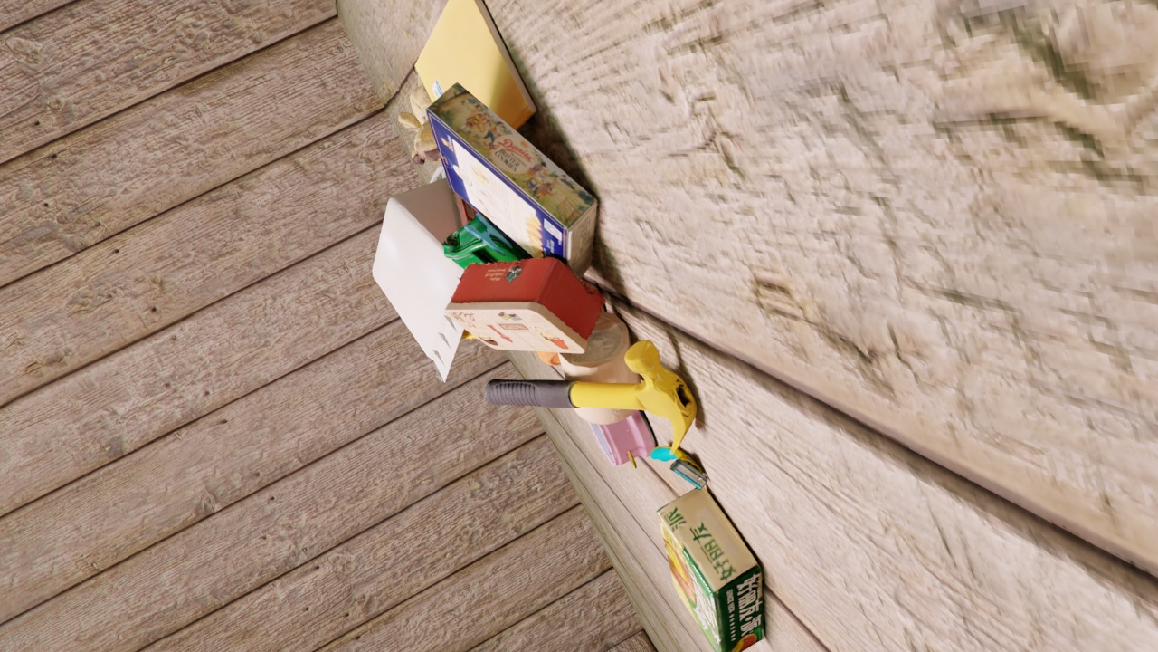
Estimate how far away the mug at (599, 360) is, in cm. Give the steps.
Edges: (604, 311), (604, 425)
Actual size ≈ 12.8 cm
Size in the image = 425 − 311 = 114 px
Focal length ≈ 830 px
Depth = focal length × actual size ÷ size in the image = 830 × 12.8 ÷ 114 = 93.2 cm
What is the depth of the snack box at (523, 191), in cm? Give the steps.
Edges: (427, 110), (592, 250)
Actual size ≈ 21.7 cm
Size in the image = √((592 − 427)² + (250 − 110)²) = 216 px
Depth = focal length × actual size ÷ size in the image = 830 × 21.7 ÷ 216 = 83.4 cm
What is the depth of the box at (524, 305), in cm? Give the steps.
Edges: (448, 304), (604, 311)
Actual size ≈ 16.5 cm
Size in the image = √((604 − 448)² + (311 − 304)²) = 156 px
Depth = focal length × actual size ÷ size in the image = 830 × 16.5 ÷ 156 = 87.8 cm
